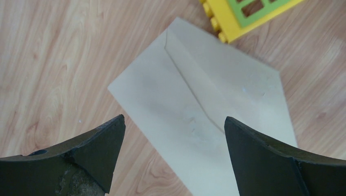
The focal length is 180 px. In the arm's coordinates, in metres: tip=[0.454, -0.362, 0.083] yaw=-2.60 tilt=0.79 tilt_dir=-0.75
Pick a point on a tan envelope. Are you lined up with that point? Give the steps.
Tan envelope: at (204, 98)
Where the gripper would land if lowered vertically: (189, 107)
Offset right in the picture ≈ 0.018 m
Offset up in the picture ≈ 0.012 m
Picture right, in the arm's axes = (cos(yaw), sin(yaw)) = (cos(-2.60), sin(-2.60)) = (-0.857, -0.516)
Picture up, in the arm's axes = (-sin(yaw), cos(yaw)) = (0.516, -0.857)
Move = offset right · picture right + offset up · picture up = 0.018 · (-0.857, -0.516) + 0.012 · (0.516, -0.857) = (-0.009, -0.020) m
Goal = tip + move = (0.454, -0.362) + (-0.009, -0.020) = (0.445, -0.382) m
Distance to move = √((-0.009)² + (-0.020)²) = 0.022 m
Lined up (within 0.02 m)? 0.022 ≥ 0.02, so no
